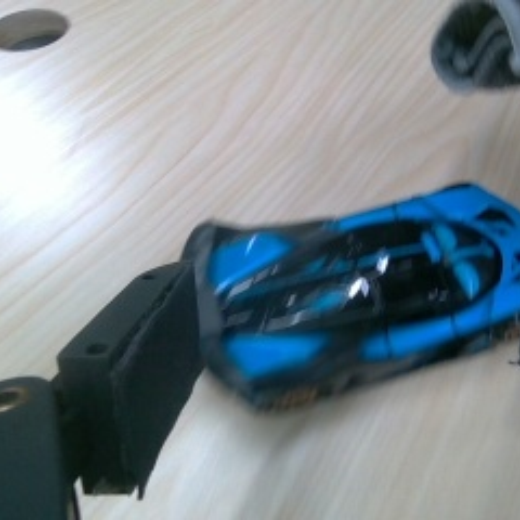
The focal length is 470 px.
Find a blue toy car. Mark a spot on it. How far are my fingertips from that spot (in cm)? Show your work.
Where the fingertips would meet: at (354, 291), depth ~ 11.4 cm
Blue toy car: at (343, 300), depth ~ 16.2 cm
Forward = object depth - fingertip depth = 16.2 - 11.4 = 4.8 cm
Right of the fingertips ~ 0.0 cm
Down from the fingertips ~ 0.6 cm
Distance = sqrt(forward**2 + right**2 + down**2) = sqrt(4.8**2 + 0.0**2 + 0.6**2) = 4.8 cm
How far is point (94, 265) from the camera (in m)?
0.20
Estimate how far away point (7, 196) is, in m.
0.22
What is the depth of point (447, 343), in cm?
16.6
